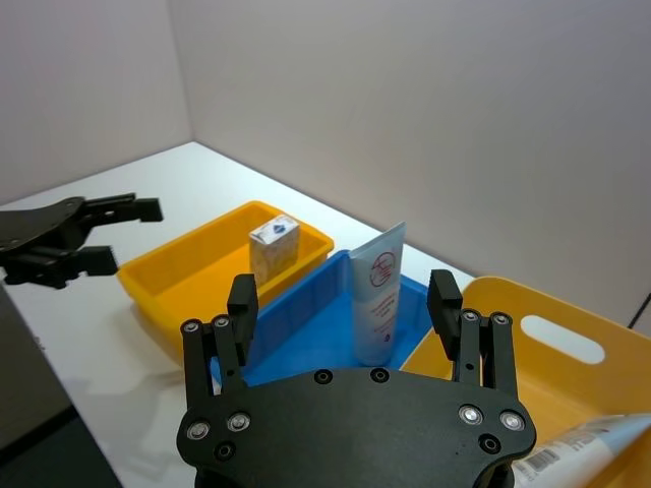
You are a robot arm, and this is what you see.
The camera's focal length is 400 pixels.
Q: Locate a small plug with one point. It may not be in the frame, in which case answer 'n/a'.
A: n/a
